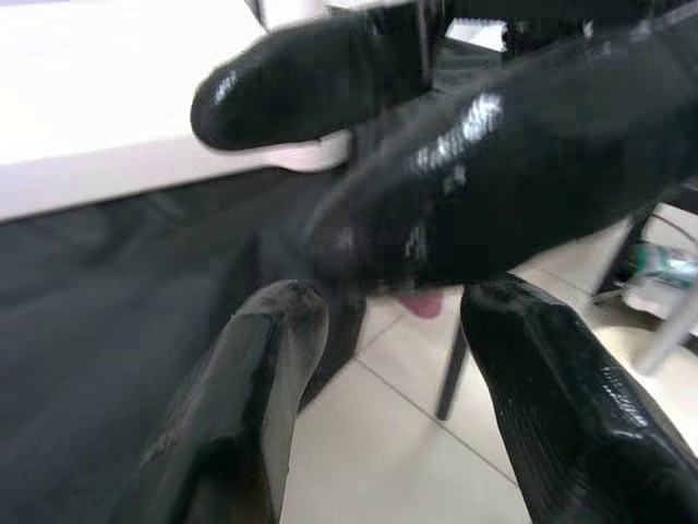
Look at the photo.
**Estimate the distance between the camera and the spot at column 370, row 36. Report lengths in inches.**
4.7 in

**Work out which of the spot at column 613, row 281 and the spot at column 533, row 462 is closer to the camera.**
the spot at column 533, row 462

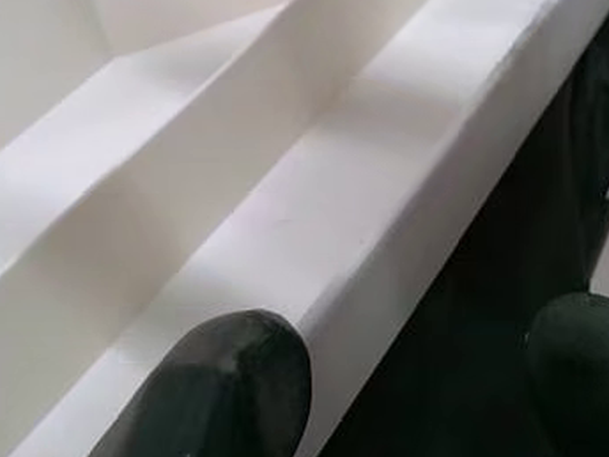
**Estimate the distance between the camera and the spot at column 273, row 211. Report lengths in inches.**
6.2 in

**Work out which of the spot at column 280, row 434 and the spot at column 441, row 321 is closer to the camera.**
the spot at column 280, row 434

